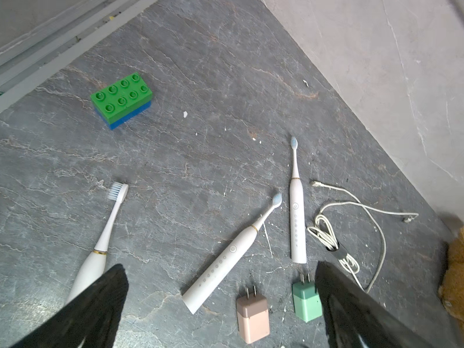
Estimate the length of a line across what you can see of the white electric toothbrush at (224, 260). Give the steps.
Physical size ≈ 20.7 cm
Edge pixels: (186, 306), (280, 194)
Size in the image = √((280 - 186)² + (306 - 194)²) = 146 px
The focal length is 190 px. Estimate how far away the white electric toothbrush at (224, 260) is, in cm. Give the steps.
Depth = focal length · physical size / size in the image = 190 · 20.7 / 146 = 26.9 cm
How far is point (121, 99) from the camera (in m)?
0.24
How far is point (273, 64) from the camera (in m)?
0.42
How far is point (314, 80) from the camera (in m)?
0.46
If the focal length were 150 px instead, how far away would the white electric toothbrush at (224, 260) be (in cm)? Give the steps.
Depth = focal length · physical size / size in the image = 150 · 20.7 / 146 = 21.3 cm
